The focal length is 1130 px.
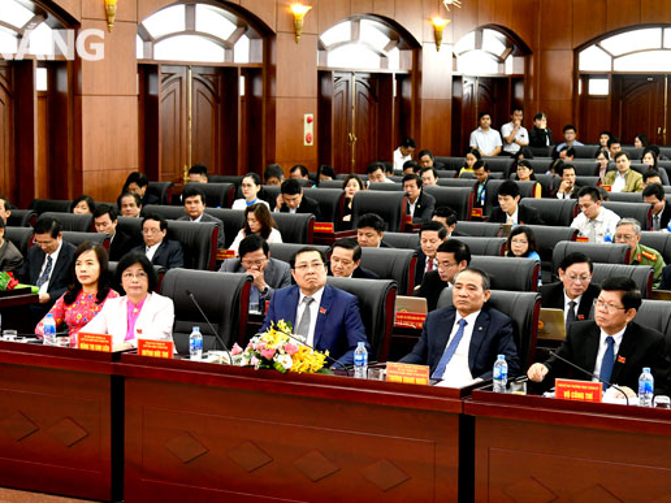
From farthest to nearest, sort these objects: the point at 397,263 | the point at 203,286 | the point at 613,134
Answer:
1. the point at 613,134
2. the point at 397,263
3. the point at 203,286

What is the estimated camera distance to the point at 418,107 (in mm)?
16296

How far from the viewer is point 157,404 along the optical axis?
4626 mm

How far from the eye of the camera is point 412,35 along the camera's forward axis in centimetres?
1587

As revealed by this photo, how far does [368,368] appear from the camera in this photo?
15.0 ft

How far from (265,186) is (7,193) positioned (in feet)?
8.32

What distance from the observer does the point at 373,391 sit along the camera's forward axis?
420 cm

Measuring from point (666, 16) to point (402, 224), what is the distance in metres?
10.1

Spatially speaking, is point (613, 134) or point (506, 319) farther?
point (613, 134)

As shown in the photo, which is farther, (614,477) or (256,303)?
(256,303)

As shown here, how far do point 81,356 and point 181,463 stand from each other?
65 centimetres

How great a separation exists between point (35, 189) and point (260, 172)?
347cm

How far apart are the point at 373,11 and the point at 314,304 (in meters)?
10.3

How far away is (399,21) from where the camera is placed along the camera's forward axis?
51.2 feet

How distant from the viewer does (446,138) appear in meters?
17.1

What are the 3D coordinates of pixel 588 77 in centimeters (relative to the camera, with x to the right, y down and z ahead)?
(424, -292, 1889)

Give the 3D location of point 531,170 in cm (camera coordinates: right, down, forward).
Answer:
(215, -89, 1238)

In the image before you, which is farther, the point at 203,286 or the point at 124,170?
the point at 124,170

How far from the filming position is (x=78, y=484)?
15.6 ft

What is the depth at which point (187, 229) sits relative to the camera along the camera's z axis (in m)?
7.94

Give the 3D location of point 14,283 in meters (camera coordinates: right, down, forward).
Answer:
(-1.98, 0.20, 6.97)

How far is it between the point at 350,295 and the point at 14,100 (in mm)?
6699

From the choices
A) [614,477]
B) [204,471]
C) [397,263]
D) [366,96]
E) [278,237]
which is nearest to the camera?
[614,477]
